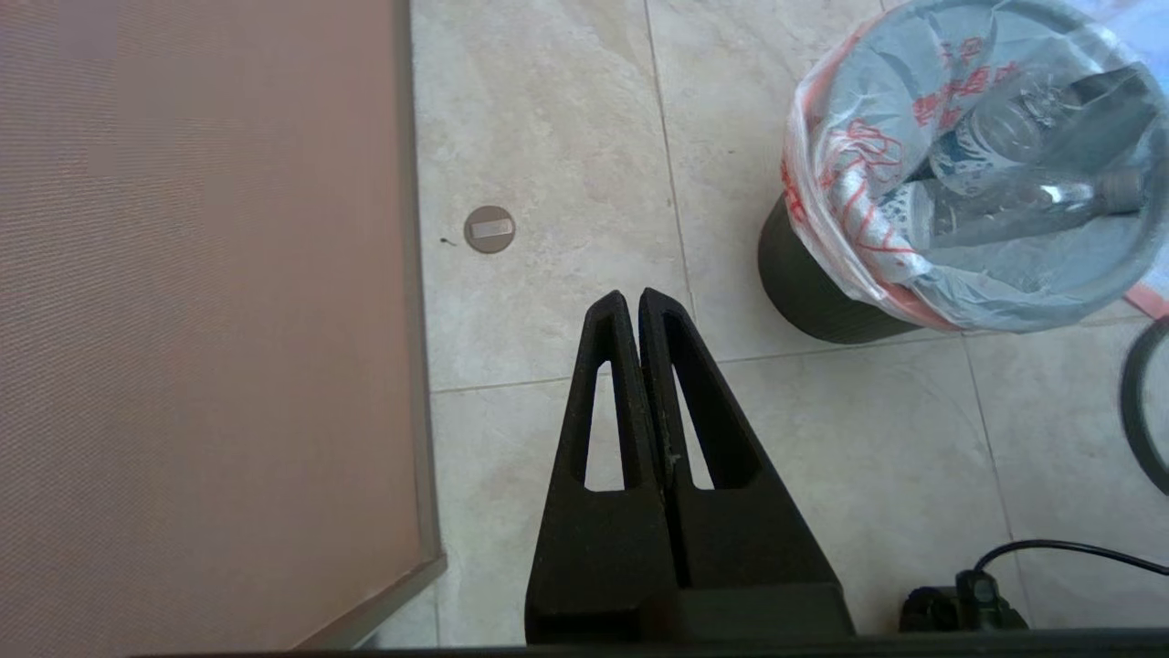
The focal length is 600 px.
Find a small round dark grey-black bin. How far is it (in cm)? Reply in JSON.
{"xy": [829, 316], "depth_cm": 58.5}
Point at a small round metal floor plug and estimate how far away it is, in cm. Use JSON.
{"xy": [489, 229], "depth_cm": 70.2}
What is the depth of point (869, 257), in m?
0.397
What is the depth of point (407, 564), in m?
0.539
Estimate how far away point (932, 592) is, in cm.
56.7
